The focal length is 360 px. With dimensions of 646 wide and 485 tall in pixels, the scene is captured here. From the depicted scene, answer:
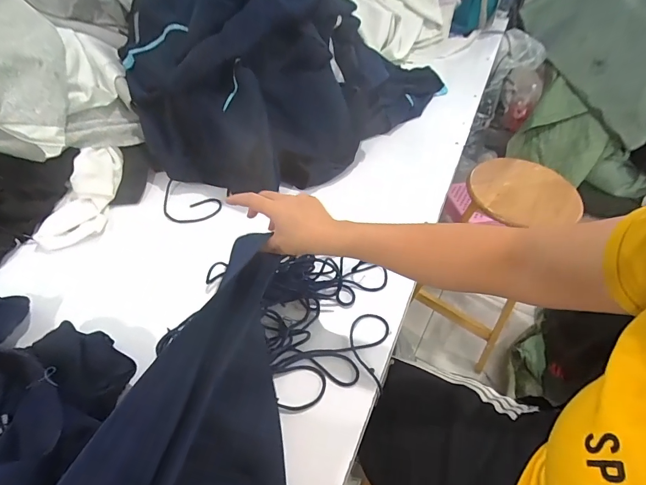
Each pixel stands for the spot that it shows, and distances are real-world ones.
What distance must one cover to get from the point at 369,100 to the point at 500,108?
57.50 inches

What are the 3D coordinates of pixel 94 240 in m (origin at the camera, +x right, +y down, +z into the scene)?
(-0.394, -0.003, 0.630)

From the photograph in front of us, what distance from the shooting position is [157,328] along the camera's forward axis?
1.774ft

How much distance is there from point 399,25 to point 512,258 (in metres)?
1.181

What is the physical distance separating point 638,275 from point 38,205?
828 millimetres

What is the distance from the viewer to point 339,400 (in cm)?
48.8

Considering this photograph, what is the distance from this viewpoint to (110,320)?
1.779ft

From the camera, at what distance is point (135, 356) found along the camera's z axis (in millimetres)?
505

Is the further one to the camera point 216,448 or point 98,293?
point 98,293

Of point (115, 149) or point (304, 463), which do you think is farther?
point (115, 149)

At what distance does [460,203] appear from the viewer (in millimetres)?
1492

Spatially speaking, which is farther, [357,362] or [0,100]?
[0,100]

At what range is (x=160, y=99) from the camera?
0.698 meters

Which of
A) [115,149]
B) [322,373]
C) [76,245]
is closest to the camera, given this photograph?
[322,373]

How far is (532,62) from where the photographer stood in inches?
57.48

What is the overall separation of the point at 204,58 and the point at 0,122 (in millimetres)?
352

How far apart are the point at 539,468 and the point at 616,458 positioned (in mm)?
115

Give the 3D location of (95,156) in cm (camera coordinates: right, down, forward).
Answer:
(-43.4, -16.4, 69.7)

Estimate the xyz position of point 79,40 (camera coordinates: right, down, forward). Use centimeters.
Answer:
(-49.5, -41.1, 74.2)

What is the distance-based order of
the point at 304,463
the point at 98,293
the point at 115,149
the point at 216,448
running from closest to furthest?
1. the point at 216,448
2. the point at 304,463
3. the point at 98,293
4. the point at 115,149

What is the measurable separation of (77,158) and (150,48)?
25.5cm

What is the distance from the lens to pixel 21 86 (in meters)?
0.611

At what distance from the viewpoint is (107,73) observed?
73.3 cm
